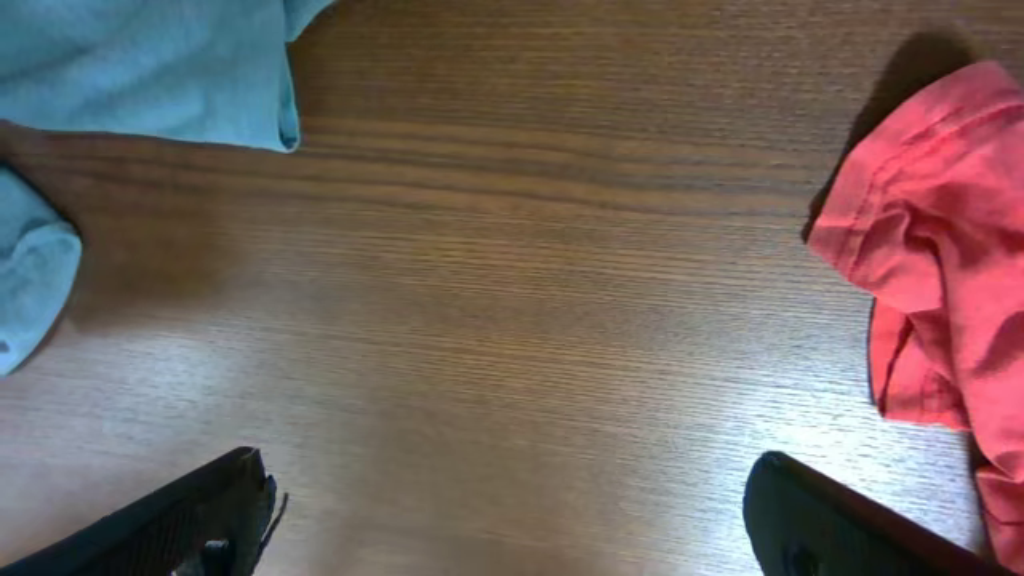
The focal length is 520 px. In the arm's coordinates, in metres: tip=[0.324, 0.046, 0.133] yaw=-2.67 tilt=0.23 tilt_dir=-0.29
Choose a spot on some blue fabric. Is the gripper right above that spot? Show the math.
Blue fabric: at (162, 69)
Going straight down, the gripper lands at: (564, 281)
Error right in the image ~ -0.173 m
Error up in the image ~ 0.090 m
Image right, in the arm's axes = (cos(yaw), sin(yaw)) = (cos(-2.67), sin(-2.67)) = (-0.891, -0.454)
Image up, in the arm's axes = (-sin(yaw), cos(yaw)) = (0.454, -0.891)
Move = error right * image right + error up * image up = -0.173 * (-0.891, -0.454) + 0.090 * (0.454, -0.891) = (0.195, -0.002) m
Target = tip + move = (0.324, 0.046) + (0.195, -0.002) = (0.519, 0.044) m
Distance to move = sqrt(0.195**2 + (-0.002)**2) = 0.195 m
Lined up (within 0.02 m)? 0.195 >= 0.02, so no
